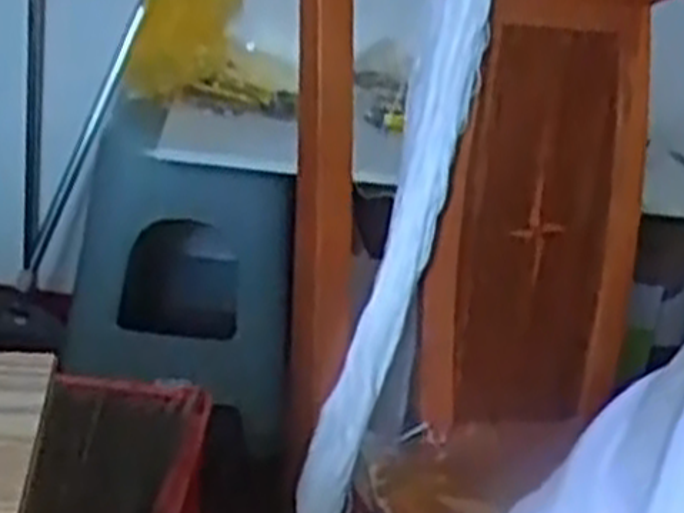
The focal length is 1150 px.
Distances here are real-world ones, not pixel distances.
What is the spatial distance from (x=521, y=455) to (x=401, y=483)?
145 mm

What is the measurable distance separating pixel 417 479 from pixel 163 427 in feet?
0.76

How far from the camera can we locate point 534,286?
3.316 ft

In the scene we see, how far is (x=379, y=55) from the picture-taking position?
2317 mm

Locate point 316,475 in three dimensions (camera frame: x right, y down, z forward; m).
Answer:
(-0.020, 0.172, 0.906)

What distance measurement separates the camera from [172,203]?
1964 mm

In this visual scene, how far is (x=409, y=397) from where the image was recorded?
0.96m

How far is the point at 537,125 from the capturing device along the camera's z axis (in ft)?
3.27

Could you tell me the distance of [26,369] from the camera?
468mm

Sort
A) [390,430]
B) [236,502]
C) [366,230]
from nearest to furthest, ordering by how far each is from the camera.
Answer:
1. [390,430]
2. [366,230]
3. [236,502]

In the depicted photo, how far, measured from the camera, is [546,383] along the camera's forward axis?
3.339 ft

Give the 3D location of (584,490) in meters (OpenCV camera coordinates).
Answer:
(0.065, 0.062, 0.305)

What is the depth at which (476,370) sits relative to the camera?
3.282 feet

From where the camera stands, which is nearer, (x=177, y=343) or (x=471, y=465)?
(x=471, y=465)

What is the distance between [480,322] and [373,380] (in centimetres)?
13.4

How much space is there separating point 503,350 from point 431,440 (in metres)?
0.10

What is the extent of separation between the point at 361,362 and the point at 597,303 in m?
0.25

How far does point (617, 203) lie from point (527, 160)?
0.325 feet

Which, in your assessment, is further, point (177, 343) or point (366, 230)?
point (177, 343)

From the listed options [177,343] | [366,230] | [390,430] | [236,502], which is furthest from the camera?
[177,343]

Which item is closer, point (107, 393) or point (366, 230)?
point (107, 393)

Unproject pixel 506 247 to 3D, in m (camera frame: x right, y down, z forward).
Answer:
(0.143, -0.007, 0.997)

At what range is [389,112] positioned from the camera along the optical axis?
236.6 centimetres
